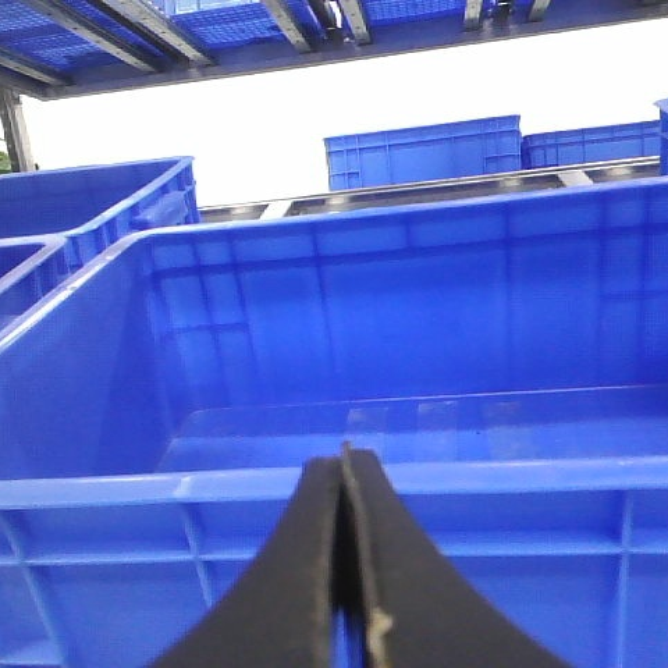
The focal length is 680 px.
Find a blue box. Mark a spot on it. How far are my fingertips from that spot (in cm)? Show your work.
Where the fingertips would meet: pixel (346, 506), depth ≈ 11.7 cm
Blue box: pixel (469, 146), depth ≈ 148.6 cm
Forward = object depth - fingertip depth = 148.6 - 11.7 = 136.9 cm
Right of the fingertips ≈ 30.2 cm
Down from the fingertips ≈ -40.2 cm
Straight-line distance = √(forward² + right² + down²) = √(136.9² + 30.2² + (-40.2)²) = 145.8 cm
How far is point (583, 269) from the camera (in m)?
0.49
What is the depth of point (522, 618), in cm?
23.3
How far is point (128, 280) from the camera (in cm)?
49.8
